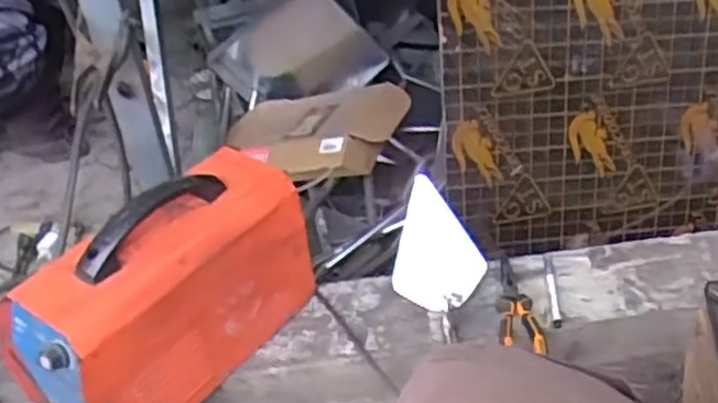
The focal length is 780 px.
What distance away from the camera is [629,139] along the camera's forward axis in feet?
3.672

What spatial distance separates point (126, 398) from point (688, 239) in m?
0.785

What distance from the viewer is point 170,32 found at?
2652 millimetres

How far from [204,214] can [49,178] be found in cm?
125.2

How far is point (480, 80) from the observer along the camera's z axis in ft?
3.501

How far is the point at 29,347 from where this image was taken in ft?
2.818

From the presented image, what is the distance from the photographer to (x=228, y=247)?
88.0 cm

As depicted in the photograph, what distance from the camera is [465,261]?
103.0 cm

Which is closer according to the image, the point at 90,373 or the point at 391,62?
the point at 90,373

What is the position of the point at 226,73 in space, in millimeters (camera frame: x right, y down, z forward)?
(-278, -273, 1712)

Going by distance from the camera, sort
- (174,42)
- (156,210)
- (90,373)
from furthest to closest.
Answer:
(174,42), (156,210), (90,373)

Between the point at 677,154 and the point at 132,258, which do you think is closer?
the point at 132,258

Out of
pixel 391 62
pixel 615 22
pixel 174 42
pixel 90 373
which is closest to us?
pixel 90 373

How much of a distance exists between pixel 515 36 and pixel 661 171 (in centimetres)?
32.1

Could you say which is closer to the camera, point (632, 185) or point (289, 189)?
point (289, 189)

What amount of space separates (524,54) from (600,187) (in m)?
0.251

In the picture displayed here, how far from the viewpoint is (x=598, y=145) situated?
112.1 centimetres

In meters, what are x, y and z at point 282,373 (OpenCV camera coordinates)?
(-0.093, 0.214, 0.978)

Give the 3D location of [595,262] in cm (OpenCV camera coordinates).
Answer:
(33.8, 8.7, 108.2)

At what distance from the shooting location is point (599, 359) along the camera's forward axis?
1.023 metres

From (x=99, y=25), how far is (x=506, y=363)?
2.638 feet

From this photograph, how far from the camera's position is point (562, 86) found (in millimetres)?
1077

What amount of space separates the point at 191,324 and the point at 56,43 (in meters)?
1.186
